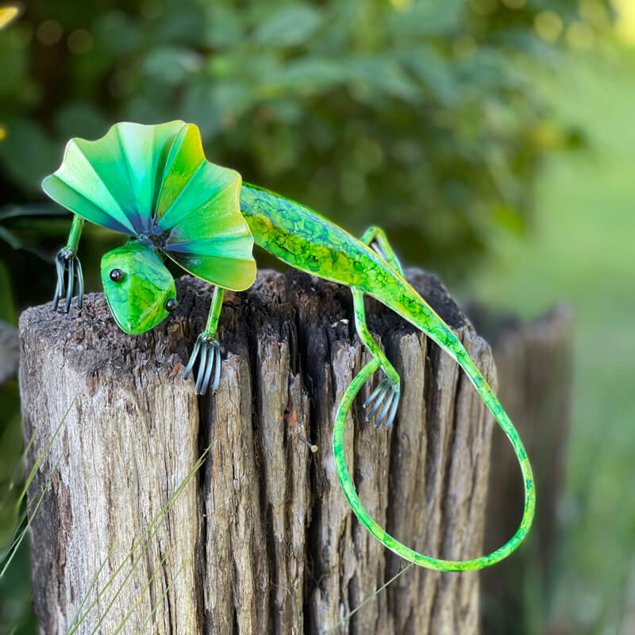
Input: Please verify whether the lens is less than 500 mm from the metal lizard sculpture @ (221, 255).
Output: nope
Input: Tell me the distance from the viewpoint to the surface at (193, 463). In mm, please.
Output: Approximately 693 mm.
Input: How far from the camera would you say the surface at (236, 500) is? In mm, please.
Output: Approximately 708 mm.
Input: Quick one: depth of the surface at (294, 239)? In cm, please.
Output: 74.1 cm.
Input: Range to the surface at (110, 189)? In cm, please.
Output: Approximately 70.1 cm.
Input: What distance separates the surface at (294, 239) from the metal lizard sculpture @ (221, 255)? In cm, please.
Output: approx 6.8 cm
